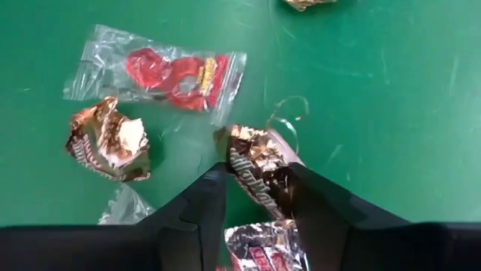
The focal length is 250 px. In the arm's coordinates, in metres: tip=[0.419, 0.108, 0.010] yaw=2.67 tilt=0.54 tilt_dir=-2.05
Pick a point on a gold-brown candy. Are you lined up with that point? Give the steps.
Gold-brown candy: pixel (255, 167)
Spot straight below the gripper: (263, 176)
Offset right in the image ≈ -0.004 m
Offset up in the image ≈ 0.004 m
Image right, in the arm's axes = (cos(yaw), sin(yaw)) = (cos(2.67), sin(2.67)) = (-0.891, 0.454)
Image up, in the arm's axes = (-sin(yaw), cos(yaw)) = (-0.454, -0.891)
Move = offset right × image right + offset up × image up = -0.004 × (-0.891, 0.454) + 0.004 × (-0.454, -0.891) = (0.002, -0.005) m
Goal = tip + move = (0.419, 0.108) + (0.002, -0.005) = (0.421, 0.103) m
Length of the move = √(0.002² + (-0.005)²) = 0.005 m
Lined up (within 0.02 m)? 0.005 < 0.02, so yes
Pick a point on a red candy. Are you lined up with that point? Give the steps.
Red candy: pixel (171, 71)
Spot straight below the gripper: (263, 176)
Offset right in the image ≈ -0.043 m
Offset up in the image ≈ 0.050 m
Image right, in the arm's axes = (cos(yaw), sin(yaw)) = (cos(2.67), sin(2.67)) = (-0.891, 0.454)
Image up, in the arm's axes = (-sin(yaw), cos(yaw)) = (-0.454, -0.891)
Move = offset right × image right + offset up × image up = -0.043 × (-0.891, 0.454) + 0.050 × (-0.454, -0.891) = (0.016, -0.064) m
Goal = tip + move = (0.419, 0.108) + (0.016, -0.064) = (0.435, 0.044) m
Length of the move = √(0.016² + (-0.064)²) = 0.066 m
Lined up (within 0.02 m)? 0.066 ≥ 0.02, so no
